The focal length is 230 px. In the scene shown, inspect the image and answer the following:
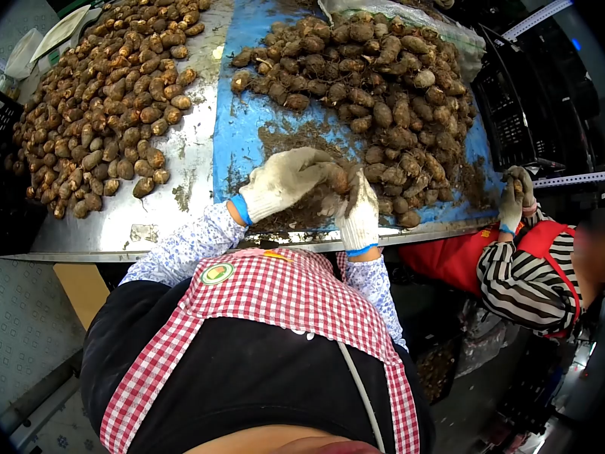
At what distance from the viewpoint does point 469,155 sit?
2.084ft

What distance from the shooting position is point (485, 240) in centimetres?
58.0

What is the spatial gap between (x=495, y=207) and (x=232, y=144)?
2.983ft

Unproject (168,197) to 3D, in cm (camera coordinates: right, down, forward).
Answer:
(-29.9, -6.7, 45.6)

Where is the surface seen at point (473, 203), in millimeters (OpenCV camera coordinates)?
(574, -78, 624)

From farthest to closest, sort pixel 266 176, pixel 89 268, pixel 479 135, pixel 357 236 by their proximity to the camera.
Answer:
1. pixel 479 135
2. pixel 89 268
3. pixel 357 236
4. pixel 266 176

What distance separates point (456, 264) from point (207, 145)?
0.82 meters

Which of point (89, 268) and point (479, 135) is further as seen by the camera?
point (479, 135)

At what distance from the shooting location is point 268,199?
0.31 metres

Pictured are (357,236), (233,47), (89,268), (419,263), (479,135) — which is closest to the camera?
(357,236)

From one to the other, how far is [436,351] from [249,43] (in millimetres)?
1780

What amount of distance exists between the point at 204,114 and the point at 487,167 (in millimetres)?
959

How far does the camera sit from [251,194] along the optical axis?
0.32 meters

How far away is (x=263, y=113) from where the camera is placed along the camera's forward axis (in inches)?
19.70

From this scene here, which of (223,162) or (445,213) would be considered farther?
(445,213)

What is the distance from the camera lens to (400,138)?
436 mm

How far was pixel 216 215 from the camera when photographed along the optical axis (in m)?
0.31

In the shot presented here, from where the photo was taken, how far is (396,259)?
1.11 metres

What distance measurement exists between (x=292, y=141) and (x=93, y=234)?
55.4 centimetres

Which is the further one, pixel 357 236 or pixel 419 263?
pixel 419 263

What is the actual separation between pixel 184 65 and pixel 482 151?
3.385ft

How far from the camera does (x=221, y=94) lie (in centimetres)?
48.2

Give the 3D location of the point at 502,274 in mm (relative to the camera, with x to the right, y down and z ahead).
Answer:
(537, 127, 442)
